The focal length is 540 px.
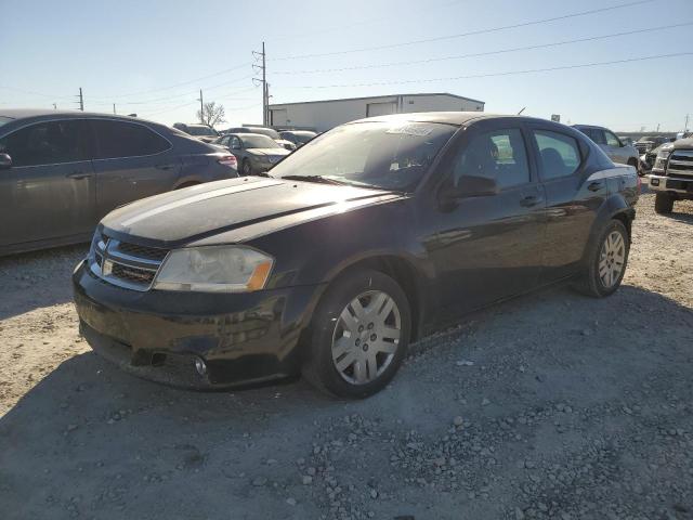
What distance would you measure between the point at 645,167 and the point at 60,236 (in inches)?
806

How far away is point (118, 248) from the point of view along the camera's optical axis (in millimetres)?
2895

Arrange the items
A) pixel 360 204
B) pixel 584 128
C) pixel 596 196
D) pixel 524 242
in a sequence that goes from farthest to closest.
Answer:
pixel 584 128, pixel 596 196, pixel 524 242, pixel 360 204

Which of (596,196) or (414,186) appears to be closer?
(414,186)

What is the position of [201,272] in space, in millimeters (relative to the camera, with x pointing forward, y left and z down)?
(2588, 695, 60)

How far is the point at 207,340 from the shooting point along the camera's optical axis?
2502mm

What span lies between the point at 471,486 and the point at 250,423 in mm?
1157

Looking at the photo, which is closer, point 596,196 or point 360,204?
point 360,204

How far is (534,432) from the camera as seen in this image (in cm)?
279

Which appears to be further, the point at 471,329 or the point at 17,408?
the point at 471,329

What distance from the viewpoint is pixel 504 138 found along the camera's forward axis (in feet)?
12.9

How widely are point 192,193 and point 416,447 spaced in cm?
213

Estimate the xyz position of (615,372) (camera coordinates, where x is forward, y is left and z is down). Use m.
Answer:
(3.51, -1.75, 0.73)

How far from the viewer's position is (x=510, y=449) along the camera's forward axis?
2643 mm

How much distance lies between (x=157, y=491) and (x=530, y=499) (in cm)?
158

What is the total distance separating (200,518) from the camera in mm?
2141

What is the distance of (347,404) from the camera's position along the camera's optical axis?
298 cm

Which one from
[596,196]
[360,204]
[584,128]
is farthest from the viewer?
[584,128]

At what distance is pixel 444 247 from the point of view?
10.8 feet

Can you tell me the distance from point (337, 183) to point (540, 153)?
68.6 inches

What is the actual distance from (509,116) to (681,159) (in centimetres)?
767

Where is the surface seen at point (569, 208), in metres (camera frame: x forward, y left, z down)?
(4.29, -1.77, -0.41)

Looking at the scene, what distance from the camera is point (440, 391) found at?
317 centimetres
